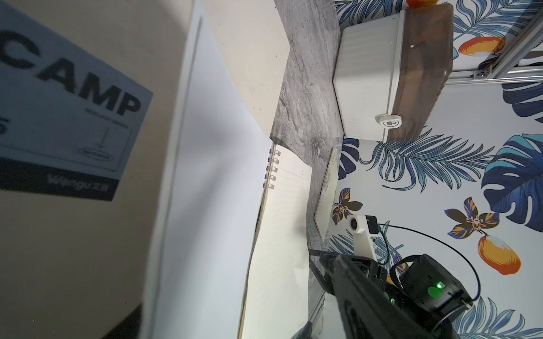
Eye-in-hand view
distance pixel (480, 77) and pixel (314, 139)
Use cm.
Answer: Around 62.6 centimetres, point to point.
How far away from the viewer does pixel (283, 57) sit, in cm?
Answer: I'd say 22.9 centimetres.
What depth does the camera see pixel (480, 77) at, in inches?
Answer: 23.0 inches from the camera.
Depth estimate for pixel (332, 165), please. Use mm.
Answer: The depth is 551 millimetres.
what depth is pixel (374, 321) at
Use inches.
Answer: 2.7 inches from the camera.
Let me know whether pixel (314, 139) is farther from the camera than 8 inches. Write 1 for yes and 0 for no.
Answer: 1
